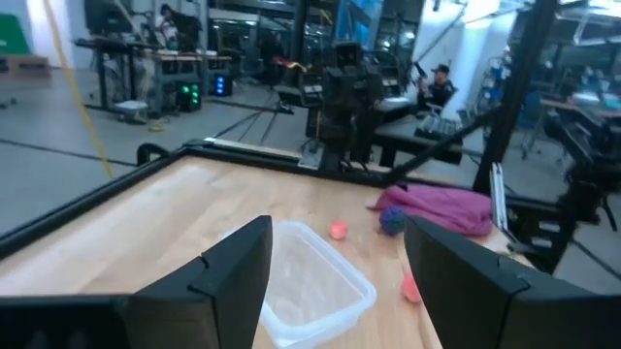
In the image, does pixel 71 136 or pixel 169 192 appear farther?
pixel 71 136

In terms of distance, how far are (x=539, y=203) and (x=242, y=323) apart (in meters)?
0.865

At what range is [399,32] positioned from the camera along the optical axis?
3.814 m

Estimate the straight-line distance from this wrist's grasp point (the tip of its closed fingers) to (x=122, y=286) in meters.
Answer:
0.349

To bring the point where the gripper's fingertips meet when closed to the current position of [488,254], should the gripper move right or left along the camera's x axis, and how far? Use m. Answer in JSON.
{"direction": "right", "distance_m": 0.032}

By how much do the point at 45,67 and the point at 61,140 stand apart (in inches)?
90.65

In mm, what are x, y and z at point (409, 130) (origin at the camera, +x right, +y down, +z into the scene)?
(345, -167, 1116)

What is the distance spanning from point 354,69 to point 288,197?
27.7 cm

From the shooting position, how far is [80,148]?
2.616 metres

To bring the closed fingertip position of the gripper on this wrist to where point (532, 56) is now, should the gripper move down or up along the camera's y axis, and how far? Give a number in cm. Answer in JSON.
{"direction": "up", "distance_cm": 25.8}

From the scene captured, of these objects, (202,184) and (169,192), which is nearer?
(169,192)

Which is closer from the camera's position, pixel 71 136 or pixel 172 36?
pixel 71 136

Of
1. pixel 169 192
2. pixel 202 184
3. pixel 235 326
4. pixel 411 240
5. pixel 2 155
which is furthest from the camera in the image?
pixel 2 155

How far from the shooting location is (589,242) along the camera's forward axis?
236.0 cm

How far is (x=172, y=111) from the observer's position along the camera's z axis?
4.040m

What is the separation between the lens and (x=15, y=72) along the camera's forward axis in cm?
394.1

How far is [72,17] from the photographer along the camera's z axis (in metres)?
3.567

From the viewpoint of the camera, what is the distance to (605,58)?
3.617 m

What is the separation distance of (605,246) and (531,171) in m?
1.307

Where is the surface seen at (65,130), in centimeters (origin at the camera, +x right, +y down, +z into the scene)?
(-238.9, -45.5, 299.9)

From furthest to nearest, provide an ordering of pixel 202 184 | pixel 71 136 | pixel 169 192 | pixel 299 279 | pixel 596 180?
pixel 71 136 → pixel 596 180 → pixel 202 184 → pixel 169 192 → pixel 299 279

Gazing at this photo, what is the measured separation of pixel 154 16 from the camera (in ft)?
12.071

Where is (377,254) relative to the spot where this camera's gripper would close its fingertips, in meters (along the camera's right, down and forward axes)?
(0.090, 0.100, 0.376)

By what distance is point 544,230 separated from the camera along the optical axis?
0.713m

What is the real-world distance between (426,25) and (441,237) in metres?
4.371

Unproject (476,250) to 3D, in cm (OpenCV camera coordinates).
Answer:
(4.0, 1.8, 7.6)

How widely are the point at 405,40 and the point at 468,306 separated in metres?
4.289
